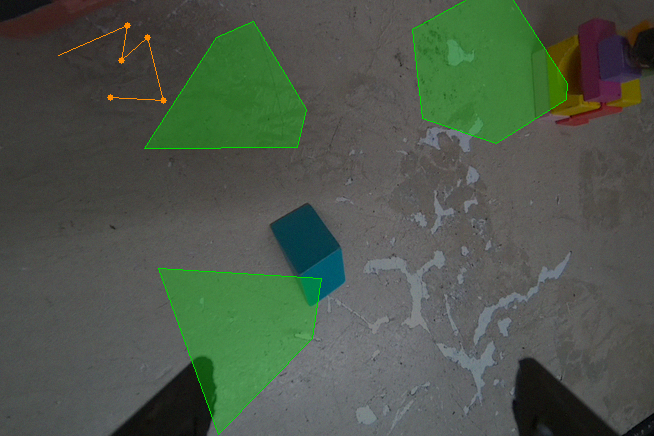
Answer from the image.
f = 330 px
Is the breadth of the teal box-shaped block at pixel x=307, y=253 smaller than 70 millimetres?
Yes
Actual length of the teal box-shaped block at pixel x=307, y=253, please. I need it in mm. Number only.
57
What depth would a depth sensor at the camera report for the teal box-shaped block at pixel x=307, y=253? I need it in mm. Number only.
198
